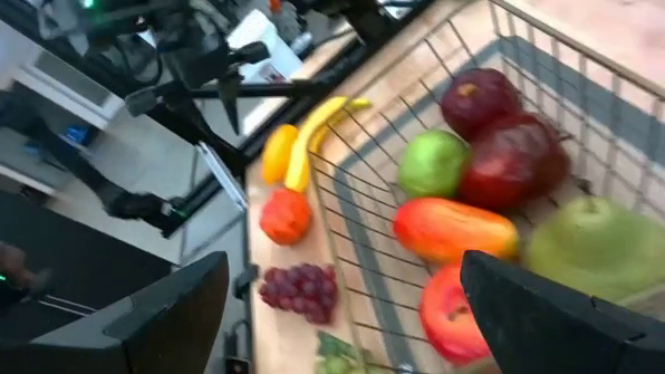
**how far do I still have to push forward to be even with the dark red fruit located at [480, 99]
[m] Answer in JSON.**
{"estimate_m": 0.239}

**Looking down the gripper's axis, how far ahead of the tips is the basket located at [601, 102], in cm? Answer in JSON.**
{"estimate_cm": 24.0}

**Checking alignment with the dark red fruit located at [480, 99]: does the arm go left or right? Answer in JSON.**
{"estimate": "right"}

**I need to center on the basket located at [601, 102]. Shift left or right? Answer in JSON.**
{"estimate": "right"}

